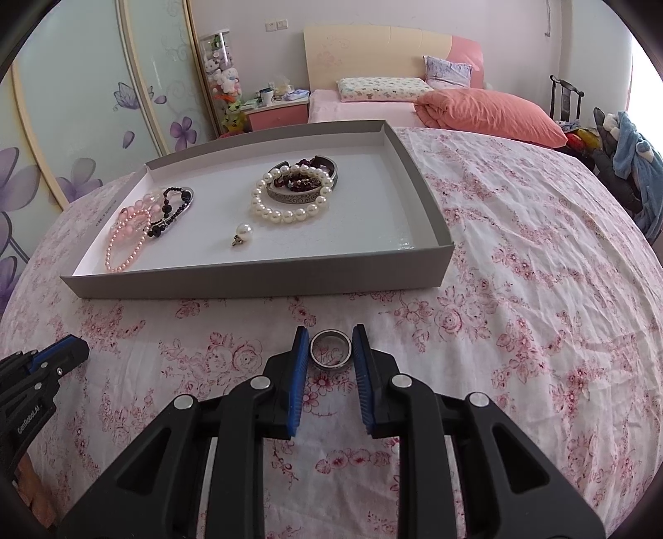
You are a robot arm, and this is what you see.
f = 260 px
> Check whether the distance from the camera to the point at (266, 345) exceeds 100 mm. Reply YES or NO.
YES.
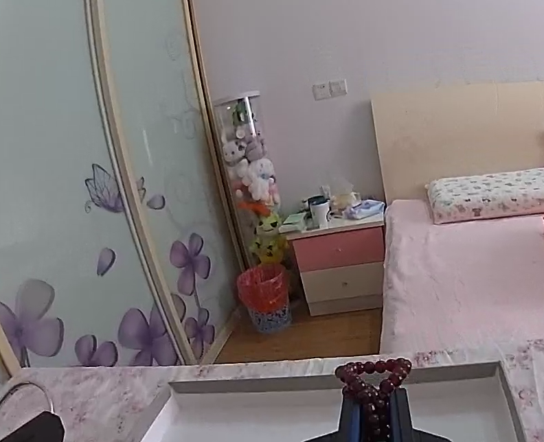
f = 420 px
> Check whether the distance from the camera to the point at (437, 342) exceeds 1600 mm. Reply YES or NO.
NO.
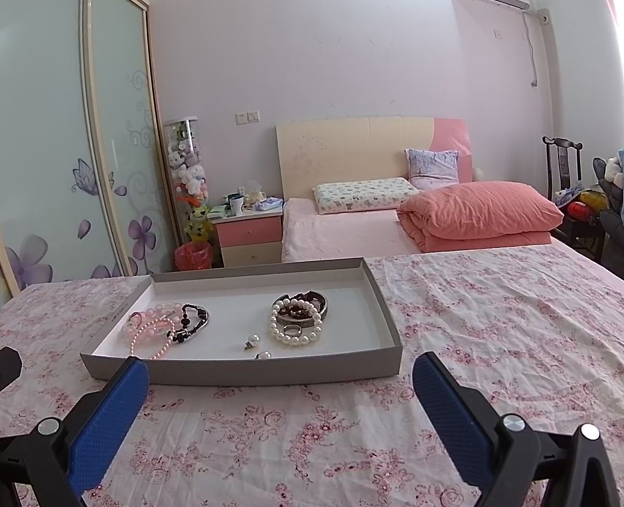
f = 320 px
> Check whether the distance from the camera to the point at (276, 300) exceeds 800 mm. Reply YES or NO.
NO.
